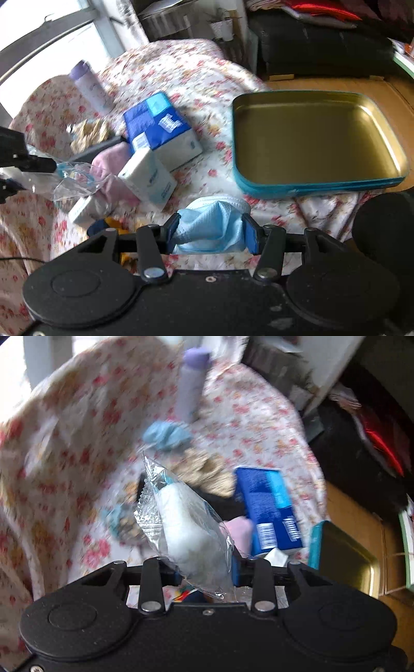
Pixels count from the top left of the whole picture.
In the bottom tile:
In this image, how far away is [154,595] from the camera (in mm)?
66

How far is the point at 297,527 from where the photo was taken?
0.283 meters

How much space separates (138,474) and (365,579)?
1.967ft

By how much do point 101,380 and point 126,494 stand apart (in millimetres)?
200

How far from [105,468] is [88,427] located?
0.091 m

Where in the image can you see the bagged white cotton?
(186,532)

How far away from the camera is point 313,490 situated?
0.442 meters

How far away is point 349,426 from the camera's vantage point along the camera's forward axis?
87.0 cm

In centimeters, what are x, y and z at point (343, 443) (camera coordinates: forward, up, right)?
(81.3, 32.6, 72.0)

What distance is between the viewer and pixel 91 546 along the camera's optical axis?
24.5 cm

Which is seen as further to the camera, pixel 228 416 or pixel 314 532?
pixel 228 416

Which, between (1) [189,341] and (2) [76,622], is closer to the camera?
(2) [76,622]

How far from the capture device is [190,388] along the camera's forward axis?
35.0cm

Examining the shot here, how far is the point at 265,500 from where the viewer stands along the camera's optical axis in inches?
11.42

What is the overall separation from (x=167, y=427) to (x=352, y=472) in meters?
1.104

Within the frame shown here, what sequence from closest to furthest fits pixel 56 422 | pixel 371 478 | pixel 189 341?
1. pixel 56 422
2. pixel 371 478
3. pixel 189 341

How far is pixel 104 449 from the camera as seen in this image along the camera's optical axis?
29.9 centimetres

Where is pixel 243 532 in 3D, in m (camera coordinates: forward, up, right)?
(0.235, -0.034, 0.042)
